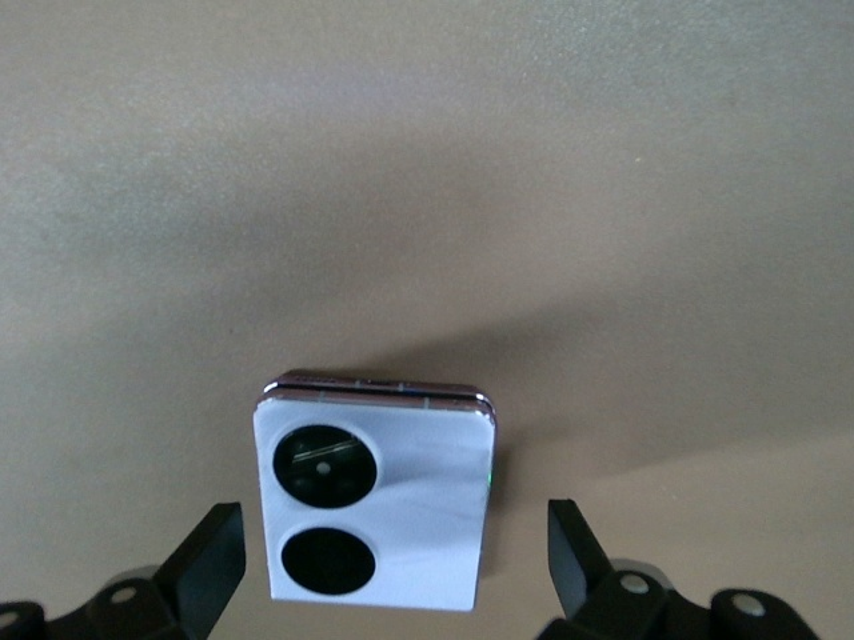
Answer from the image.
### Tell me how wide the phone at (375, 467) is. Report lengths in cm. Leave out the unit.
7.2

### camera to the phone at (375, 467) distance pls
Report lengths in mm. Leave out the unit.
158

